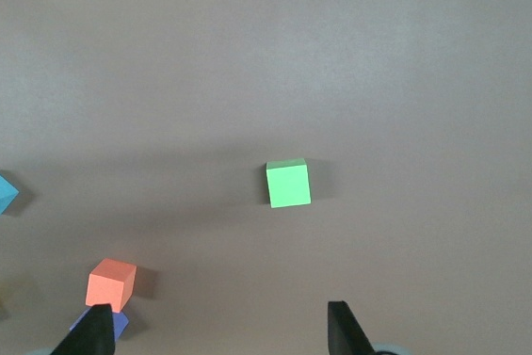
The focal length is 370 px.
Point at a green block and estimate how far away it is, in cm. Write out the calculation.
Location: (286, 175)
Endpoints: (285, 160), (290, 206)
Size in the image = √((290 − 285)² + (206 − 160)²) = 46 px
Real size ≈ 7.3 cm
Distance from the camera = focal length × real size / size in the image = 370 × 7.3 / 46 = 58.7 cm
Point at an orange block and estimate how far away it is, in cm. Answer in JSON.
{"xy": [113, 277], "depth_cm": 60.0}
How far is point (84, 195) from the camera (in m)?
0.637
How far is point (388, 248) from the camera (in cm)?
61.5
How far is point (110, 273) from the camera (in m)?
0.611
